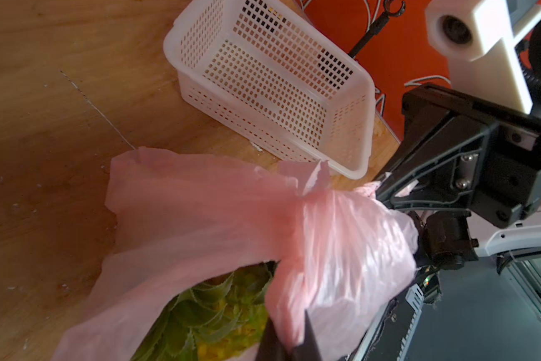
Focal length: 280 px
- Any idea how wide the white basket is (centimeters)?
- 35.7 centimeters
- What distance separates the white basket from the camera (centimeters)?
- 58.4 centimeters
